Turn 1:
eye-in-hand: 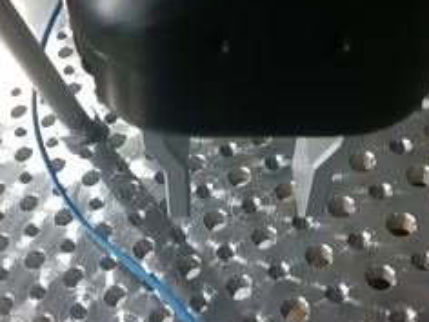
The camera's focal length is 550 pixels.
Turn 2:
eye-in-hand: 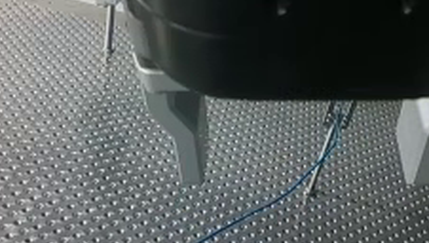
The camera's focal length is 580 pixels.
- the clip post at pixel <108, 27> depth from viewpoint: 927 millimetres
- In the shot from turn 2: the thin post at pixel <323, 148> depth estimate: 785 millimetres
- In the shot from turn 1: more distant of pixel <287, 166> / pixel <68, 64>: pixel <68, 64>
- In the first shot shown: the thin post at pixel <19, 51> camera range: 197 millimetres
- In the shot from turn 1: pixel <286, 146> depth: 210 millimetres
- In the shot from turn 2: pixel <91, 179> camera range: 682 millimetres
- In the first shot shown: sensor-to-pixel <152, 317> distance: 184 millimetres
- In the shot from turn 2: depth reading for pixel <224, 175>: 733 millimetres
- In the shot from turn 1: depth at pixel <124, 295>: 192 millimetres
